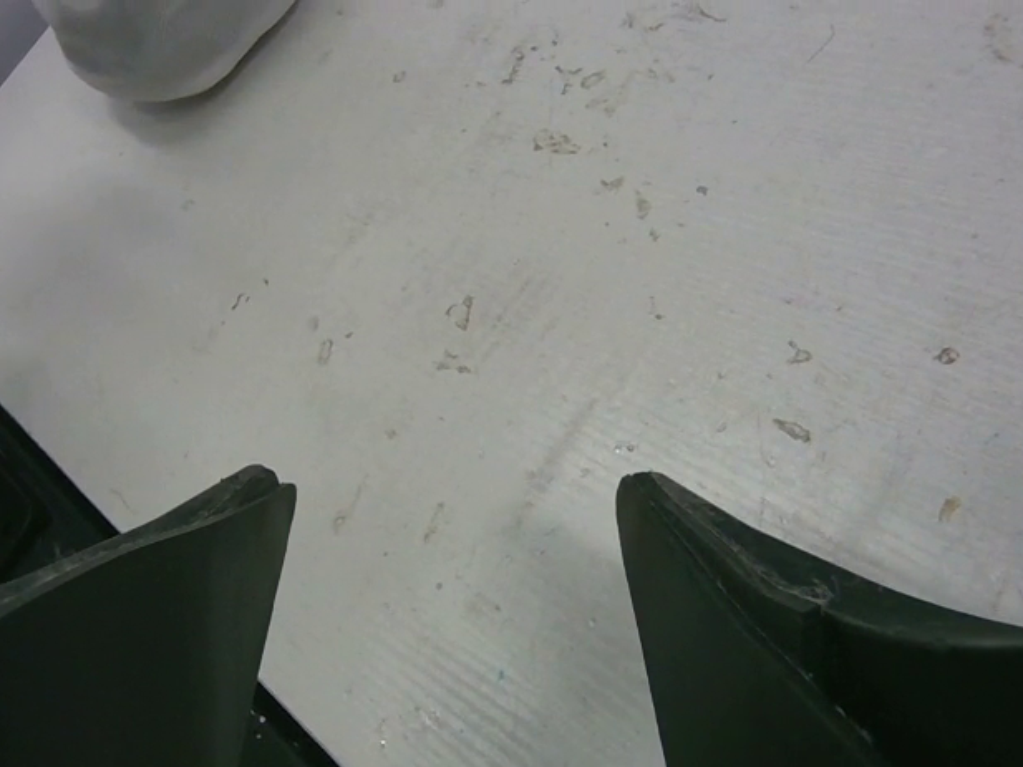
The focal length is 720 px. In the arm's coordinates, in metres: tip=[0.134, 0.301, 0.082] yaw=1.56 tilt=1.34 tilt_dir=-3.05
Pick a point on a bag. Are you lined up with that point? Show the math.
Bag: pixel (151, 50)
Where the gripper would land if lowered vertically: (567, 563)
Offset right in the image ~ -0.187 m
Offset up in the image ~ 0.268 m
Image right, in the arm's axes = (cos(yaw), sin(yaw)) = (cos(1.56), sin(1.56)) = (0.011, 1.000)
Image up, in the arm's axes = (-sin(yaw), cos(yaw)) = (-1.000, 0.011)
Move = offset right * image right + offset up * image up = -0.187 * (0.011, 1.000) + 0.268 * (-1.000, 0.011) = (-0.270, -0.184) m
Goal = tip + move = (0.134, 0.301) + (-0.270, -0.184) = (-0.136, 0.117) m
Distance to move = sqrt((-0.270)**2 + (-0.184)**2) = 0.327 m
Lined up (within 0.02 m)? 0.327 >= 0.02, so no
